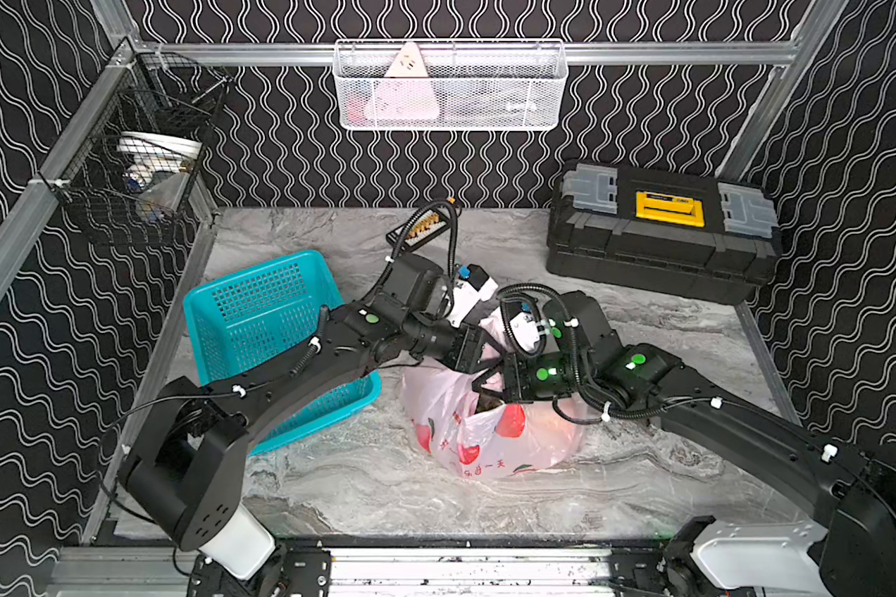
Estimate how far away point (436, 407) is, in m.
0.807
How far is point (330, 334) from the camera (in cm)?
59.0
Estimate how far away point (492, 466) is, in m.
0.802
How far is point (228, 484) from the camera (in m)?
0.453
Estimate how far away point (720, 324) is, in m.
1.040
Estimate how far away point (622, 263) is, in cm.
100.5
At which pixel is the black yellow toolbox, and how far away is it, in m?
(728, 230), 0.955 m
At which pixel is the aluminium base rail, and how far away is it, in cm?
(405, 581), 76.9 cm
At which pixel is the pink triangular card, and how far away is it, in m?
(389, 99), 0.889 m
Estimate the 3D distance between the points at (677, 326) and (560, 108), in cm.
48.4
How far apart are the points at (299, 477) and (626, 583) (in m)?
0.516
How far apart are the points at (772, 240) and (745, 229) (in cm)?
4.8
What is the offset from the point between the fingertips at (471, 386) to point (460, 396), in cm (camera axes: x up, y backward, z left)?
-2.0, -2.2, 1.5
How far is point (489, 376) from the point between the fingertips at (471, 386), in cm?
3.9
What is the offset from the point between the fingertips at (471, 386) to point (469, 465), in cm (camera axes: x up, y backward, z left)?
-11.8, -0.5, 0.3
